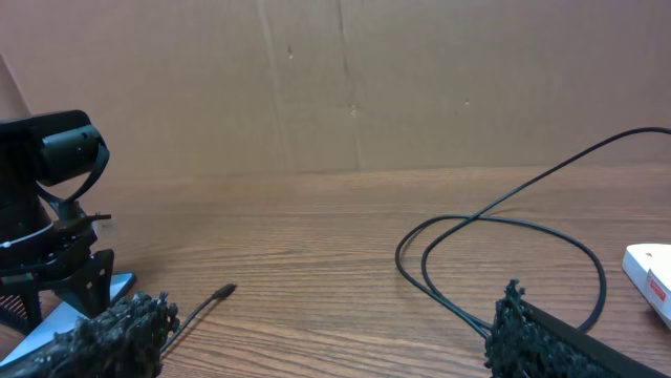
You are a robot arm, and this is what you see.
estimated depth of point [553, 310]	12in
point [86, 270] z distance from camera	13in
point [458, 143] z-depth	23in
